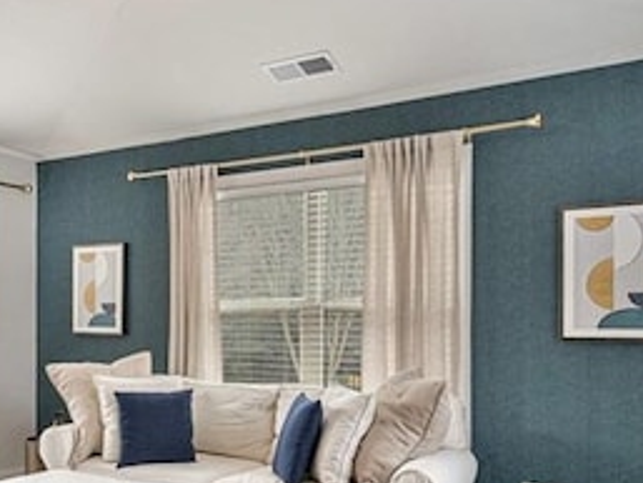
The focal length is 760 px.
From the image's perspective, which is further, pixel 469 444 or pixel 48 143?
pixel 48 143

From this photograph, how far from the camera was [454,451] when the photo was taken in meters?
3.65

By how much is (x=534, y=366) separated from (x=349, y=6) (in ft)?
6.42

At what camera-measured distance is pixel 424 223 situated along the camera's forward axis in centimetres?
418

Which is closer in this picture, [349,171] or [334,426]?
[334,426]

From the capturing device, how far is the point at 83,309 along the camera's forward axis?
17.4 feet

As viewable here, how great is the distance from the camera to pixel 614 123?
394cm

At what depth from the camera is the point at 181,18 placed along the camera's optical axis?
3.83 metres

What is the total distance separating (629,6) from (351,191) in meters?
1.64

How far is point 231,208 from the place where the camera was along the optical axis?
15.9ft

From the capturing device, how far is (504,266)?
408cm

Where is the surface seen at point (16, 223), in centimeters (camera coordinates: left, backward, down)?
(226, -541, -13)

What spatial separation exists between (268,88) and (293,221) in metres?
0.80

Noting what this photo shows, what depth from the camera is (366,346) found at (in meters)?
4.22

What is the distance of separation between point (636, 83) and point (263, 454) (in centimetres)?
253

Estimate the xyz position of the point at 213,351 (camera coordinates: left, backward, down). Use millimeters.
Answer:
(686, -4698, 696)

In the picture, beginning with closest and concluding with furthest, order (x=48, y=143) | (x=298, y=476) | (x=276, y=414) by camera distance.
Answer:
1. (x=298, y=476)
2. (x=276, y=414)
3. (x=48, y=143)

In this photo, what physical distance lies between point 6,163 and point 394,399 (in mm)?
3521

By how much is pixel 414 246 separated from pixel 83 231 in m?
2.51

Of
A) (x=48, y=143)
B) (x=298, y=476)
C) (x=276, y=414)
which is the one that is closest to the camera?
(x=298, y=476)

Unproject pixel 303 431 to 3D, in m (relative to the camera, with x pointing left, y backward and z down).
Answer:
(0.09, -3.42, 0.87)

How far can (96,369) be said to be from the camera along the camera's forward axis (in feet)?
14.0
